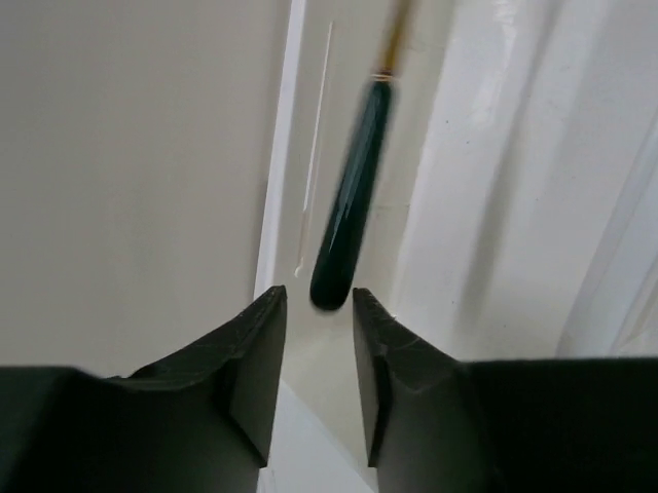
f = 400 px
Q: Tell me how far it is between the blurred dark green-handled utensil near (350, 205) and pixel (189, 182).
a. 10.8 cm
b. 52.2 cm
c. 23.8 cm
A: c
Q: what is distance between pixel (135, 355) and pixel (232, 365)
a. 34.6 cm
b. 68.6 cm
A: a
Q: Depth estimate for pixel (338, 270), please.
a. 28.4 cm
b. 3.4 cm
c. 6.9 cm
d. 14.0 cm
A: d
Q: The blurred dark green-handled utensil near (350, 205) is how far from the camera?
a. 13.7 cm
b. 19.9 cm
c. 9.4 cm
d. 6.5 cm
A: a
